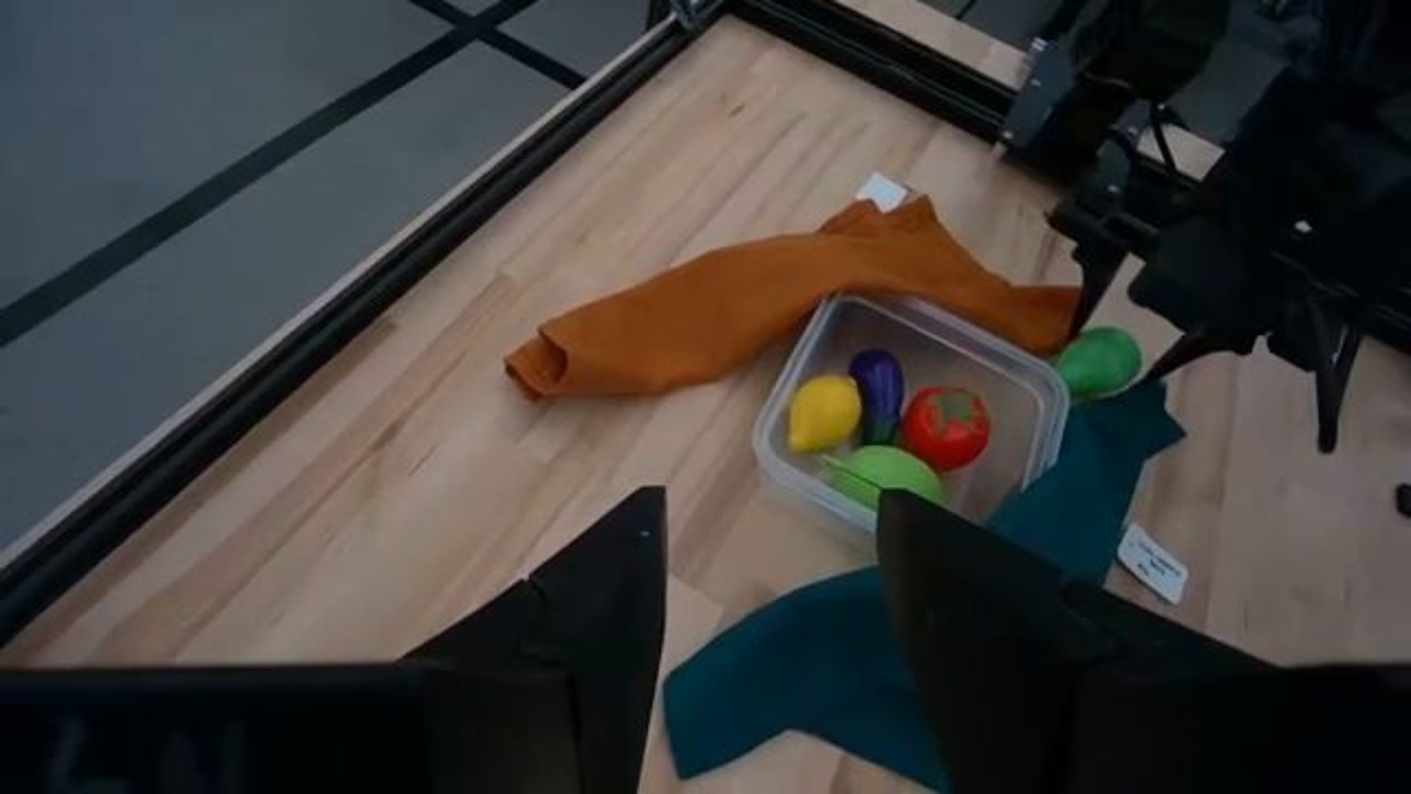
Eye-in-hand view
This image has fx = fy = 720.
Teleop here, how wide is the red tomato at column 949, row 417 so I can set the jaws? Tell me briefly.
Probably around 2.1 inches.

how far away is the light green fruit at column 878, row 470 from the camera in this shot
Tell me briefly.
It's roughly 17.0 inches from the lens.

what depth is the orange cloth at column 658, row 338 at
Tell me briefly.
The camera is 19.5 inches from the orange cloth at column 658, row 338.

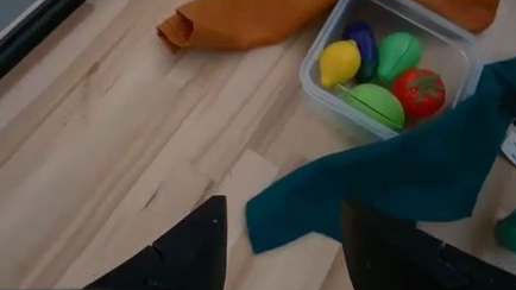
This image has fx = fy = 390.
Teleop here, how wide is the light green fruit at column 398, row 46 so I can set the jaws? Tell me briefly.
Probably around 2.0 inches.

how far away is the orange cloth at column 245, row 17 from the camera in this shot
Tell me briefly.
It's roughly 18.1 inches from the lens.

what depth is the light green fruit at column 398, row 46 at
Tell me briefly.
The camera is 17.1 inches from the light green fruit at column 398, row 46.

